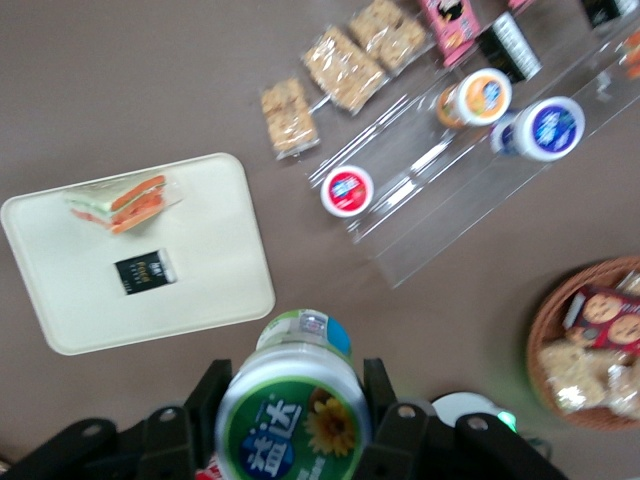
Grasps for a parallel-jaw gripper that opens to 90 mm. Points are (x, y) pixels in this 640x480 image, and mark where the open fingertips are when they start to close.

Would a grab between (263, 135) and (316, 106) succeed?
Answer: Yes

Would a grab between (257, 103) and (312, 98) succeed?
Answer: Yes

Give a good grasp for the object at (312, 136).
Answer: [[260, 124], [315, 107]]

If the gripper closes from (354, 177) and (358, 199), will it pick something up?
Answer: No

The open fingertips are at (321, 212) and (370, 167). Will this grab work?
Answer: Yes

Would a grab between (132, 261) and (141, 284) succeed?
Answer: No

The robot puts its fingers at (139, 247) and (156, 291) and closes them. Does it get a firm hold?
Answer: Yes

